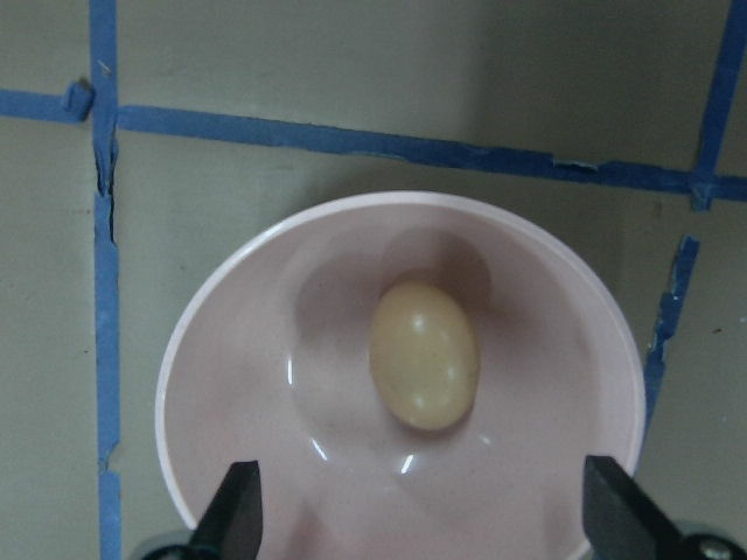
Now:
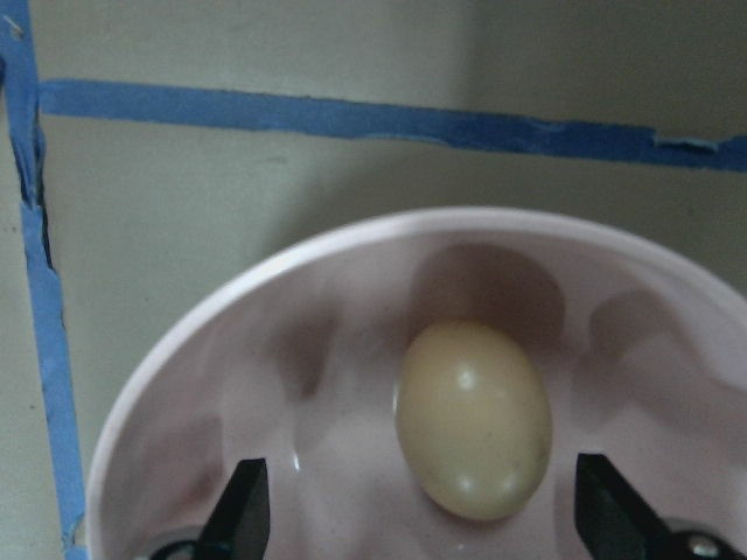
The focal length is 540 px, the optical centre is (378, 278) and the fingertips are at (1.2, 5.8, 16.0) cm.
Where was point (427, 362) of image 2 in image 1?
[392, 308]
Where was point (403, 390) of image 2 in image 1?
[374, 331]
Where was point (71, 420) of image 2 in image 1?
[115, 363]
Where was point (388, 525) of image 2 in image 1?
[356, 436]
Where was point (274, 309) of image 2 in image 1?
[286, 264]
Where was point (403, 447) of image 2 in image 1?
[373, 375]
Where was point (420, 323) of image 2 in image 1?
[388, 286]
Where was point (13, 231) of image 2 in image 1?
[87, 213]
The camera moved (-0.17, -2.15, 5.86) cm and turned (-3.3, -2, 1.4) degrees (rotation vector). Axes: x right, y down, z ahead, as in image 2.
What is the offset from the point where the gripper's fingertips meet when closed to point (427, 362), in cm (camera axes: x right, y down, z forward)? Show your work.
Match in image 1: (392, 308)
Lens distortion: small
Corrected for the turn = (392, 308) rotated by (3.3, 2, -1.4) degrees = (411, 276)
Disparity in y = 276 − 362 = -86 px
Pixels from centre = 276 − 278 = -2 px
Depth = (focal length × move down − pixels from centre × move ahead) ÷ disparity = (540 × (-2.15) − (-2) × 5.86) ÷ (-86) = (-1161 − (-11.72)) ÷ (-86) = -1149.28 ÷ (-86) = 13.4 cm
Right of the camera = (x − centre x) × depth ÷ focal length = (427 − 378) × 13.4 ÷ 540 = 1.2 cm
Down from the camera = (y − centre y) × depth ÷ focal length = (362 − 278) × 13.4 ÷ 540 = 2.1 cm
From the fingertips = (right, down, depth) − fingertips = (1.2, 2.1, 13.4) − (1.2, 5.8, 16.0) = (0.0, -3.7, -2.6) cm
Would closing now pinch that exact spot? no
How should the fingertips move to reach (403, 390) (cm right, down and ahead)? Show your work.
Match in image 1: (374, 331)
Lens distortion: small
Corrected for the turn = (374, 331) rotated by (3.3, 2, -1.4) degrees = (394, 300)
Disparity in y = 300 − 390 = -90 px
Pixels from centre = 300 − 278 = 22 px
Depth = (focal length × move down − pixels from centre × move ahead) ÷ disparity = (540 × (-2.15) − 22 × 5.86) ÷ (-90) = (-1161 − 128.92) ÷ (-90) = -1289.92 ÷ (-90) = 14.3 cm
Right of the camera = (x − centre x) × depth ÷ focal length = (403 − 378) × 14.3 ÷ 540 = 0.7 cm
Down from the camera = (y − centre y) × depth ÷ focal length = (390 − 278) × 14.3 ÷ 540 = 3.0 cm
From the fingertips = (right, down, depth) − fingertips = (0.7, 3.0, 14.3) − (1.2, 5.8, 16.0) = (-0.5, -2.8, -1.7) cm
Would closing now pinch that exact spot? no
